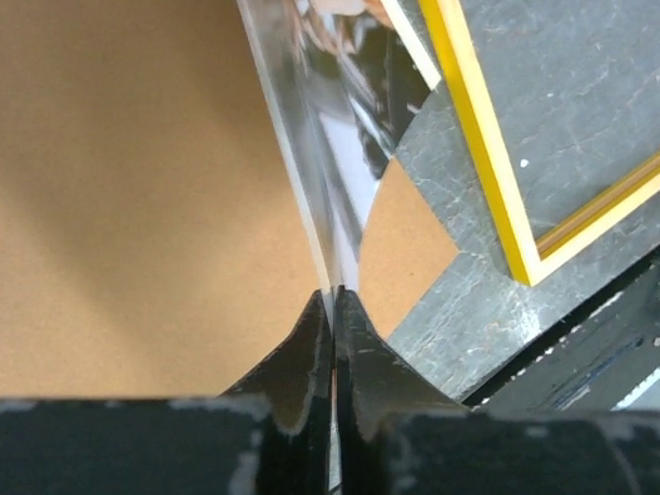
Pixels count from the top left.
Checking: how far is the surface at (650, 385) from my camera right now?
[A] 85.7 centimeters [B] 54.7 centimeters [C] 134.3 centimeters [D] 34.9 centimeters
[B] 54.7 centimeters
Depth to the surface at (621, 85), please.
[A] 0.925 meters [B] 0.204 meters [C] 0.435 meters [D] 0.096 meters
[C] 0.435 meters
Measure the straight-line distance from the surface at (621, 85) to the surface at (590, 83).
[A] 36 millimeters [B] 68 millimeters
[A] 36 millimeters
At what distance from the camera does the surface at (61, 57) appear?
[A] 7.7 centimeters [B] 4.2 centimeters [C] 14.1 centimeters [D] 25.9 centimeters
[D] 25.9 centimeters
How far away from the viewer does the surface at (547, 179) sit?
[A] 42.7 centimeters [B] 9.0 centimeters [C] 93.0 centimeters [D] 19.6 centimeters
[A] 42.7 centimeters
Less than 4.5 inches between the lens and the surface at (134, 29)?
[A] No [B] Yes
[A] No
